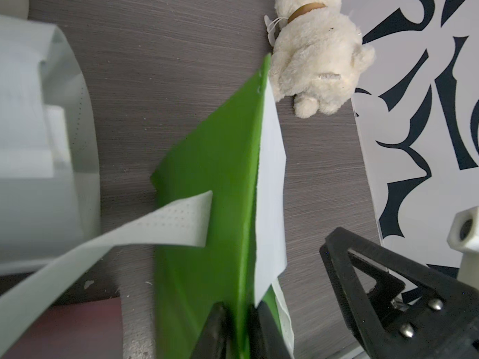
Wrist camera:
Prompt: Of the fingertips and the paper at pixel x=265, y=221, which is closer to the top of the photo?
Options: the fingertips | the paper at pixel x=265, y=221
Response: the paper at pixel x=265, y=221

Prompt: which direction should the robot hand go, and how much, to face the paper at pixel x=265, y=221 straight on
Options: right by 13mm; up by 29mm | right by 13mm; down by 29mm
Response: right by 13mm; up by 29mm

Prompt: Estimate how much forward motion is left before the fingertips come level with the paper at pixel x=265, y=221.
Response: 21mm

